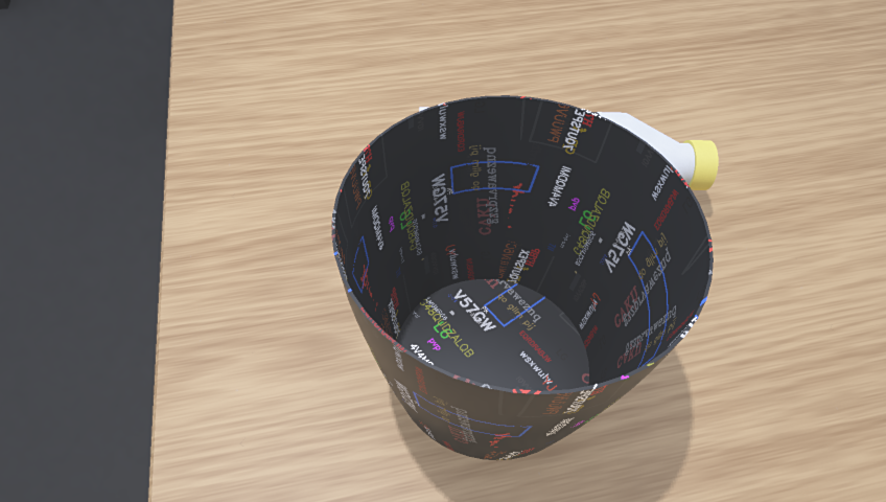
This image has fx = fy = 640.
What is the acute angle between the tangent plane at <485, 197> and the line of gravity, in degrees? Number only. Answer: 10
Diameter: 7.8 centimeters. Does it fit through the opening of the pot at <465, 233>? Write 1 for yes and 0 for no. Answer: 1
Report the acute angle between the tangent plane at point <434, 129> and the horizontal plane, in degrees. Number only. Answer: 85
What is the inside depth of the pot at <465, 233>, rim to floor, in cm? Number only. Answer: 11.5
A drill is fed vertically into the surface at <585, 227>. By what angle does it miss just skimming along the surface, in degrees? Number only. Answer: 10
